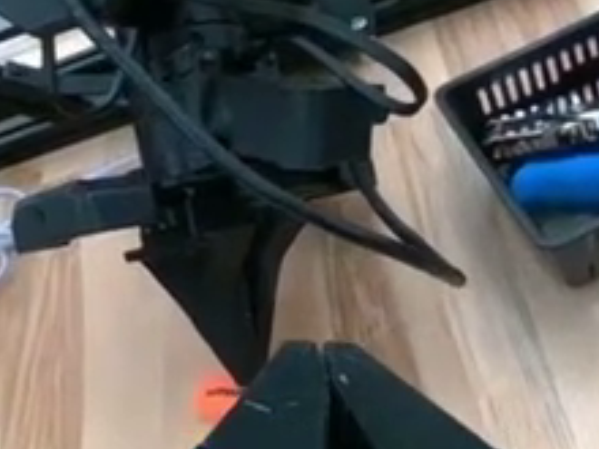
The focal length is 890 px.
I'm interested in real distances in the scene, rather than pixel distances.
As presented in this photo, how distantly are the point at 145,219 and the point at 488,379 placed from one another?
159 millimetres

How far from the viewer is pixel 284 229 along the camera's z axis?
402mm

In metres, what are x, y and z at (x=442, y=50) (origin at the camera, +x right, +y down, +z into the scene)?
(0.083, -0.102, 0.526)

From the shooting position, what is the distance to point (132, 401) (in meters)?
0.432

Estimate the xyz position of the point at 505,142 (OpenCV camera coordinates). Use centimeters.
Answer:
(9.4, -3.8, 41.6)

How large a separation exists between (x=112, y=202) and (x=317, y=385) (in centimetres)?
26.4

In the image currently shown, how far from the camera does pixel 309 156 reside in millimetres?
363

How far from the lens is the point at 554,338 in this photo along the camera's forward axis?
38.1cm

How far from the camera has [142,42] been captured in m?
0.349

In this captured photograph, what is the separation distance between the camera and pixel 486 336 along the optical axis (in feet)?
1.289

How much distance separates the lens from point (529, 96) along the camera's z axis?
434 millimetres

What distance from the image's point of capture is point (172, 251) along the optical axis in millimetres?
366

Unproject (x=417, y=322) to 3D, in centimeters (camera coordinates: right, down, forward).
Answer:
(5.3, 4.5, 40.9)

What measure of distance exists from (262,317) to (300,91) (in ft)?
0.347

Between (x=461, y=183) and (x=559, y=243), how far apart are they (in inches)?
3.99

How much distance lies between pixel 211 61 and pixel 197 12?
24mm

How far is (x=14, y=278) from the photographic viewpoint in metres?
0.519
